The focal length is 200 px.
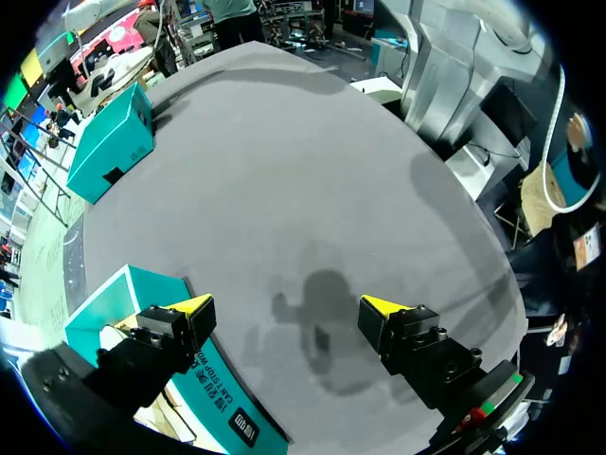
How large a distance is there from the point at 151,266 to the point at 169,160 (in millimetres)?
268

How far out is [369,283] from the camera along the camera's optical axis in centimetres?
29.9

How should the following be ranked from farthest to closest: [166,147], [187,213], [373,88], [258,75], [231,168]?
[373,88] > [258,75] > [166,147] > [231,168] > [187,213]

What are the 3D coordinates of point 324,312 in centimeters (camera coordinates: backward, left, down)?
(-28.8, -4.3, 13.1)

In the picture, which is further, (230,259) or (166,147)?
(166,147)

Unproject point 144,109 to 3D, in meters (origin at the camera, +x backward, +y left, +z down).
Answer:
(-0.444, 0.517, -0.399)

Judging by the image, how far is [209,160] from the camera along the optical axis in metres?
0.403

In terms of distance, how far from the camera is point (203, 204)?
1.193ft

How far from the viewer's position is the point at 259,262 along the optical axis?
12.61 inches

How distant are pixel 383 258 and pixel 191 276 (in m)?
0.334

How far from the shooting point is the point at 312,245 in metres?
0.326

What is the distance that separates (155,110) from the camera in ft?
1.729

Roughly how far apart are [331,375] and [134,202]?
0.563 metres

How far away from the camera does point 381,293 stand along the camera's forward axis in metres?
0.292

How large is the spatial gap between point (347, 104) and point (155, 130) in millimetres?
589

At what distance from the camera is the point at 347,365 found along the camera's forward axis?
0.833 feet

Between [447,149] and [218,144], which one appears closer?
[218,144]

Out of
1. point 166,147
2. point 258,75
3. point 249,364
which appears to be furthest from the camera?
point 258,75

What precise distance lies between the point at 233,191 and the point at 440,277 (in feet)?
1.401

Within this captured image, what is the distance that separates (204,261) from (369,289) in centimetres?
28.4

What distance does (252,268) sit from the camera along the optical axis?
12.47 inches

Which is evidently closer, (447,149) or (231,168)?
(231,168)

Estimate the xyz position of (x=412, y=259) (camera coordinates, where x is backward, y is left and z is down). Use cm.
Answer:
(-30.7, -20.3, 5.7)
